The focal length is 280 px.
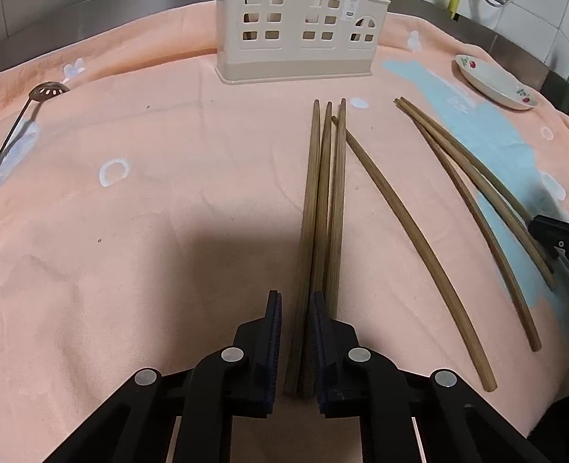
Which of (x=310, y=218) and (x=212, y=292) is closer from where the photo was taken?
(x=212, y=292)

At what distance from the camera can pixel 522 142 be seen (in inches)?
11.11

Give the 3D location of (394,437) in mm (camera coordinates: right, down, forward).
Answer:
(23, 45, 46)

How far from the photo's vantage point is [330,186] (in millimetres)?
184

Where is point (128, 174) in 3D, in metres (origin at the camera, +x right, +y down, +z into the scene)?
(-0.110, -0.040, 0.175)

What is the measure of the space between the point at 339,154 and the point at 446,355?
0.15 m

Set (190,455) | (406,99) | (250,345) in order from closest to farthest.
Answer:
(190,455) < (250,345) < (406,99)

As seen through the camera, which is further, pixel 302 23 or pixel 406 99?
pixel 406 99

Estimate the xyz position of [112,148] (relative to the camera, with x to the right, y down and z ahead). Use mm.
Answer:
(-137, -65, 187)

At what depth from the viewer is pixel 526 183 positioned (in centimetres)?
22.3

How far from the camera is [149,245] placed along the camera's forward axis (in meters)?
0.15

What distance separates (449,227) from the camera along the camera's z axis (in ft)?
0.57

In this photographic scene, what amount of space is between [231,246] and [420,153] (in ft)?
0.59

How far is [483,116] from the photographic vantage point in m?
0.30

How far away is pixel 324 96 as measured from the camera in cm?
26.1

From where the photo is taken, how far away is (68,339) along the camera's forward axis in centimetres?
10.7

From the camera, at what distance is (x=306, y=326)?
0.420 feet

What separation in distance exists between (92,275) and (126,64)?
0.29 metres

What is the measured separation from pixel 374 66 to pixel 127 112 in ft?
1.08

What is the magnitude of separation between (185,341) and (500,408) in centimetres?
17.6

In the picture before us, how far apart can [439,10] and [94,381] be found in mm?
686

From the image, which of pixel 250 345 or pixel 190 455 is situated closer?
pixel 190 455

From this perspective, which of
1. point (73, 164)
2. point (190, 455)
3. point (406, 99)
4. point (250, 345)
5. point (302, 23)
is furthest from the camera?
point (406, 99)
